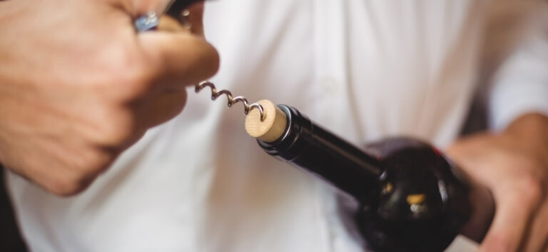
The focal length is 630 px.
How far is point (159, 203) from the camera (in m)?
0.491
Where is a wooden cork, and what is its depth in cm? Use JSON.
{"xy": [268, 123], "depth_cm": 35.0}
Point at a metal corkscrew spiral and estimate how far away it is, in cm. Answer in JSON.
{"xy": [230, 98], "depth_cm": 38.3}
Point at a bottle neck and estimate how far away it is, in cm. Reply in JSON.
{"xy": [326, 156], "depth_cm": 37.9}
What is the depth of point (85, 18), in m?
0.341
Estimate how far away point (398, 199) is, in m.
0.425
